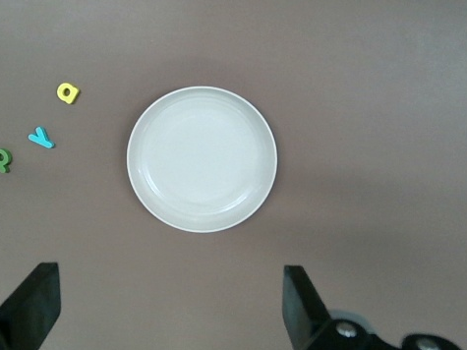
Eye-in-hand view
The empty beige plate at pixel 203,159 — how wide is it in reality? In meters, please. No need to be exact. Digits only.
0.20
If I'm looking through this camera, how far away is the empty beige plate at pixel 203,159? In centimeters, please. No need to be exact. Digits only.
52
